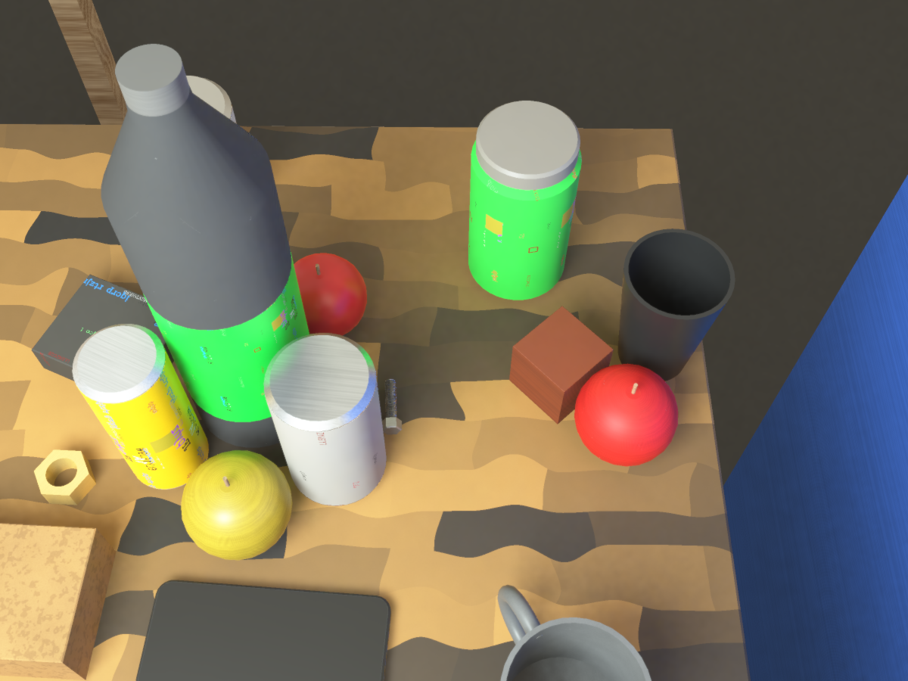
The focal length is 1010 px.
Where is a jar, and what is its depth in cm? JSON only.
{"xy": [522, 198], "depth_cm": 65.8}
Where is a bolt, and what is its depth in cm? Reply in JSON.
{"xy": [390, 409], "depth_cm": 70.7}
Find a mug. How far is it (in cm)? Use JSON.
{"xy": [564, 647], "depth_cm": 60.5}
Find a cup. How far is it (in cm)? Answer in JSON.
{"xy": [671, 287], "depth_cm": 71.6}
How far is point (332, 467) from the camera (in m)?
0.622
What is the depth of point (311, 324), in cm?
70.8
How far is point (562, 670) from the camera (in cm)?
62.1
